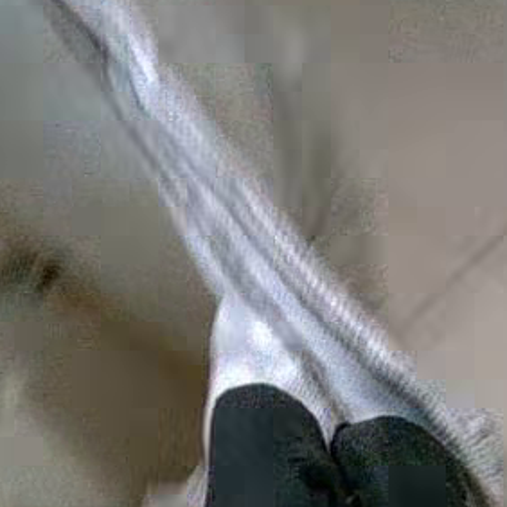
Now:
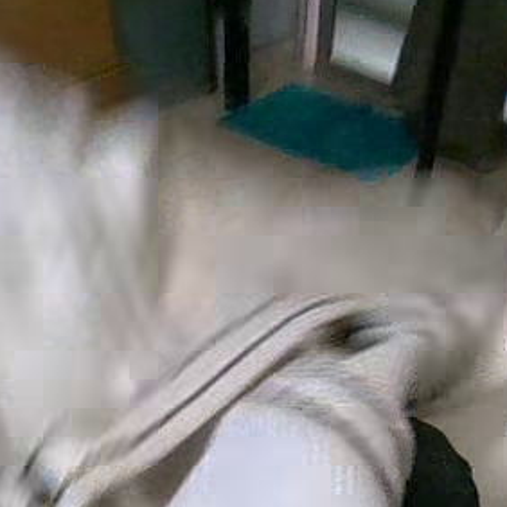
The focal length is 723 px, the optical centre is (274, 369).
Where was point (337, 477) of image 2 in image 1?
moved
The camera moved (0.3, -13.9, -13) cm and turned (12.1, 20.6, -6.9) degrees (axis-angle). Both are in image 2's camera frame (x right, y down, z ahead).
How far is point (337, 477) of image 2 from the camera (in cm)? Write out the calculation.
Same point in image 1: it moved, so can't triangulate
Estimated depth ~ 6.6 cm
